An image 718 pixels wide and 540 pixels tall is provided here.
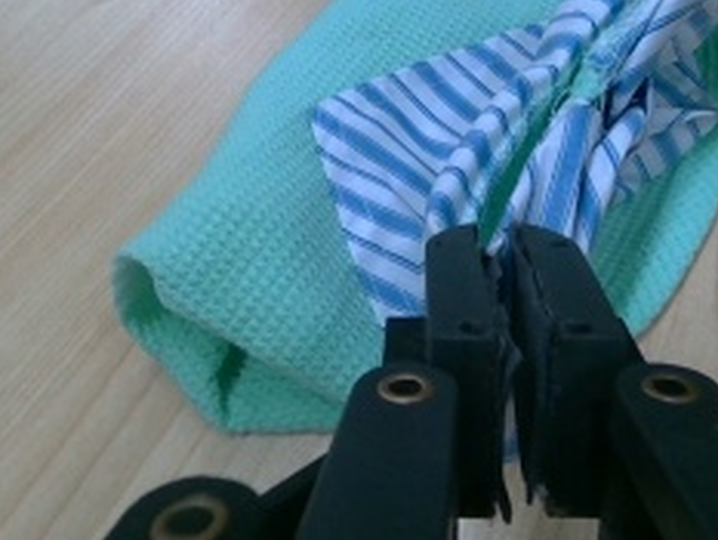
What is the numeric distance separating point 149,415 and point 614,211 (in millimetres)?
123

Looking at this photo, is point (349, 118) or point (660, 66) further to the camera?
point (349, 118)

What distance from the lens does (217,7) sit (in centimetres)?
22.5

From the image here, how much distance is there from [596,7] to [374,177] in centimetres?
6.2

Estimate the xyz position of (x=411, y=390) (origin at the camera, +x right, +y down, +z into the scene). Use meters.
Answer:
(0.006, 0.013, 0.074)

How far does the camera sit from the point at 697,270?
0.15 meters

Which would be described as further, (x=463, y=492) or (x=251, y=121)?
(x=251, y=121)

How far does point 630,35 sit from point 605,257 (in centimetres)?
5.2

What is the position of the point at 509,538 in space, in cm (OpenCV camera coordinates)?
(3.1, 5.5, 13.6)

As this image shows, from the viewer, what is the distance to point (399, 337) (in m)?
0.09

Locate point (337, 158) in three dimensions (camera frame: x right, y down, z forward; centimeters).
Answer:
(-0.5, -2.7, 16.0)

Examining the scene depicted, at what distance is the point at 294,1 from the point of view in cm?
21.9

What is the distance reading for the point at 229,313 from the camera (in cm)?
14.8

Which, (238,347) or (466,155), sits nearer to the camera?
(466,155)

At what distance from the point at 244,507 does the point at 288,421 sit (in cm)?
9.4

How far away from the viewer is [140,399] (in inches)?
6.59

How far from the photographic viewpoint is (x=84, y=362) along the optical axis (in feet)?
0.57

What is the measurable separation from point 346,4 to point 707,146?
10.7cm

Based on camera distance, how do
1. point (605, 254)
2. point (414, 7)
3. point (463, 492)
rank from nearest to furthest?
1. point (463, 492)
2. point (605, 254)
3. point (414, 7)

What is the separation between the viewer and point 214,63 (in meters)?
0.21

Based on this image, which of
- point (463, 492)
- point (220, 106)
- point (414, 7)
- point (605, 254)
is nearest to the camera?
point (463, 492)

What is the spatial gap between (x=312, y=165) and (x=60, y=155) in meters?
0.09

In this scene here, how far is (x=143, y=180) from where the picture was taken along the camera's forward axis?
0.20 metres
